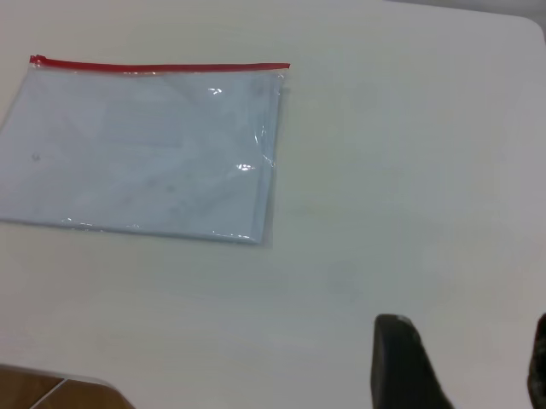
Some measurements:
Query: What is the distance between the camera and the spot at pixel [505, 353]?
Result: 477 millimeters
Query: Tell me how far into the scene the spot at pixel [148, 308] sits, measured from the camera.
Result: 495 millimeters
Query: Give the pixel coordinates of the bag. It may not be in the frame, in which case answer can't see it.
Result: [146, 153]
